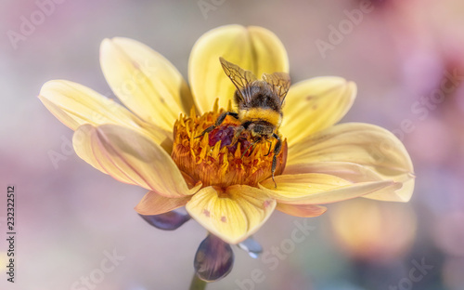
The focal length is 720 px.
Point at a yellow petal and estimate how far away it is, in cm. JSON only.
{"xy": [317, 189], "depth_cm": 13.5}
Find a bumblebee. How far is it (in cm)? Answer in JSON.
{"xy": [256, 106], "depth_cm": 13.4}
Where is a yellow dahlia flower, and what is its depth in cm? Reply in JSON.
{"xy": [212, 156], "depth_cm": 13.4}
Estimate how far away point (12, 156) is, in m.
0.154
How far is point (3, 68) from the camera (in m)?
0.161
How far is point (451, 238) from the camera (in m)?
0.177
